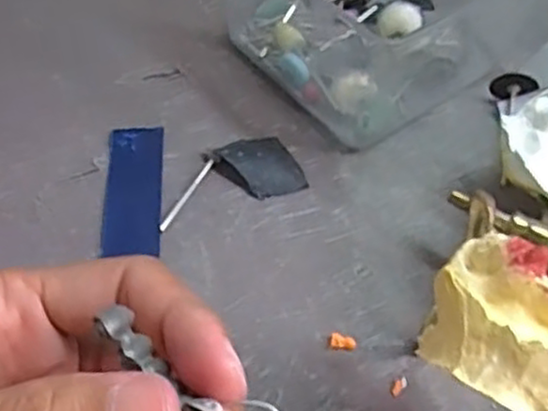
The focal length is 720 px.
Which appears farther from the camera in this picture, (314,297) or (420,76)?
(420,76)

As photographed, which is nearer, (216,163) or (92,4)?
(216,163)

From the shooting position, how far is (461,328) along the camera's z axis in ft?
0.556

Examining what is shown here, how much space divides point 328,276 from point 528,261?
3.62 inches

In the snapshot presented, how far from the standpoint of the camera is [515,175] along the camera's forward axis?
0.807ft

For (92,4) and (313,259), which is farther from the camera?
(92,4)

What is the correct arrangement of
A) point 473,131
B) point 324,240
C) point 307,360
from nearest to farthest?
1. point 307,360
2. point 324,240
3. point 473,131

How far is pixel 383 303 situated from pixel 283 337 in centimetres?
3.7

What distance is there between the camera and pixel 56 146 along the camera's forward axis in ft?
0.903

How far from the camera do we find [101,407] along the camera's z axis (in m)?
0.132

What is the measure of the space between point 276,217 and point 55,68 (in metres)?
0.117

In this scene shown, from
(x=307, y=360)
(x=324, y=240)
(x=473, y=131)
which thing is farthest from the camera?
(x=473, y=131)

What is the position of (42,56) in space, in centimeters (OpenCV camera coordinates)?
(-9.8, -6.3, 30.2)

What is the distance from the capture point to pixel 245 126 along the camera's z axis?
287mm

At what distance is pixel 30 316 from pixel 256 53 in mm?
171

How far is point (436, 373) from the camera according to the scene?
0.234m

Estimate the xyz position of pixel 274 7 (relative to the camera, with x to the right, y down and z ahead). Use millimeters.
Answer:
(0, -82, 309)

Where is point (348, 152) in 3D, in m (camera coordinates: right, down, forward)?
(0.028, -0.020, 0.283)

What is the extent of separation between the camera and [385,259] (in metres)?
0.258

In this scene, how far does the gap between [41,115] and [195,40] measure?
75 millimetres

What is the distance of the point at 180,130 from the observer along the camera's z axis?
284 mm

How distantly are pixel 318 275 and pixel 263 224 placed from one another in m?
0.028

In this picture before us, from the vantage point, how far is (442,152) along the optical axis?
11.33 inches
